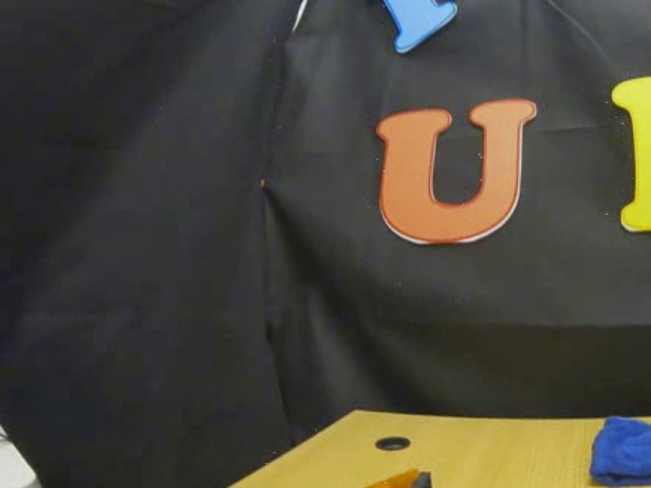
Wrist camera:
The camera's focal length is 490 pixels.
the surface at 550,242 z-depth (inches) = 26
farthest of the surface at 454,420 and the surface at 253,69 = surface at 253,69
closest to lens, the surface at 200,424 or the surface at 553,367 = surface at 553,367
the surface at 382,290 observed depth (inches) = 32
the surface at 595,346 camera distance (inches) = 23
